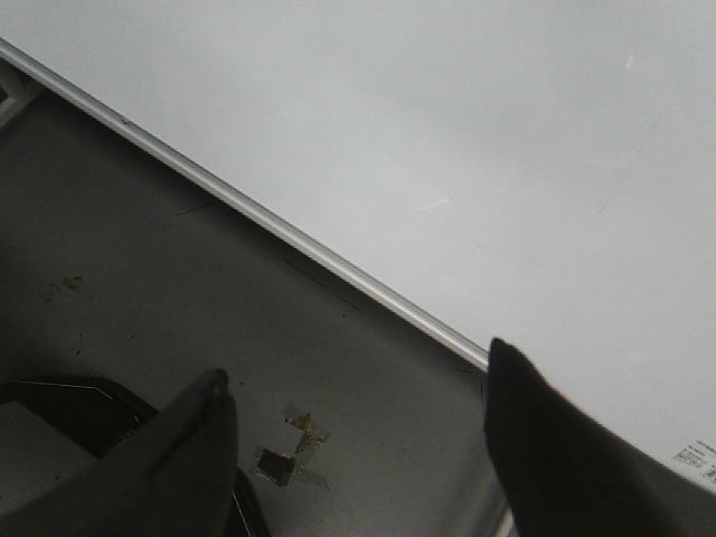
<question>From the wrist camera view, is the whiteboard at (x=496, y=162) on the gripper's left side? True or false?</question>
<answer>False.</answer>
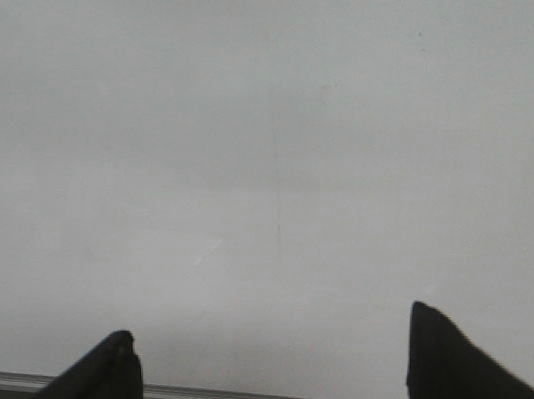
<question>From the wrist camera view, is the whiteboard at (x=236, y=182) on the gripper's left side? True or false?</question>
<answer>True.</answer>
